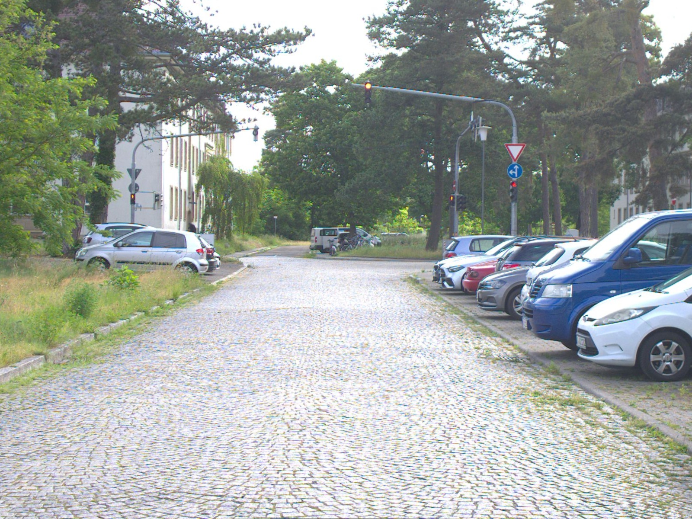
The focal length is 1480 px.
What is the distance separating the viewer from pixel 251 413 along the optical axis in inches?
498

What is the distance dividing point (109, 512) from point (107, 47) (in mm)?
53759

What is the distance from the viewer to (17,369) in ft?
52.8

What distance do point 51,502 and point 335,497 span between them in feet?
5.42

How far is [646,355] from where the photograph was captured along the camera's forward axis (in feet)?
53.8

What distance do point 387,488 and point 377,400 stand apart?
4993mm

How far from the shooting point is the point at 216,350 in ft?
64.1

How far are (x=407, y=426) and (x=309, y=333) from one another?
10849 mm

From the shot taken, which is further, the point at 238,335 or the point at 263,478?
the point at 238,335

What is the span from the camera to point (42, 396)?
1449 centimetres

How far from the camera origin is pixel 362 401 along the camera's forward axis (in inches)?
544

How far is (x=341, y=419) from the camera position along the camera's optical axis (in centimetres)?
1237

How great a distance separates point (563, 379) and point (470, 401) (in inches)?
140

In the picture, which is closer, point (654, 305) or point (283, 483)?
point (283, 483)

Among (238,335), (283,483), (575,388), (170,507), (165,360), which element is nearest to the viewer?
(170,507)

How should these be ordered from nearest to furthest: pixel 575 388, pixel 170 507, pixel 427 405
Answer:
pixel 170 507 → pixel 427 405 → pixel 575 388

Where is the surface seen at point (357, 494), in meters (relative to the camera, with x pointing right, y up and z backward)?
(0.07, -1.37, -8.71)

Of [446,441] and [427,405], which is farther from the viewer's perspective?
[427,405]

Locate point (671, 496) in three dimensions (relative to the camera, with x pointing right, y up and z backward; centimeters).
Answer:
(209, -151, -955)

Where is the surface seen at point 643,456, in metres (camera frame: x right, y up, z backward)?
(2.28, -1.50, -11.39)

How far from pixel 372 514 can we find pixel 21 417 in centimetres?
535

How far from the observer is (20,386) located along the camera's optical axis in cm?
1538

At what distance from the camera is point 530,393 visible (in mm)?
15610
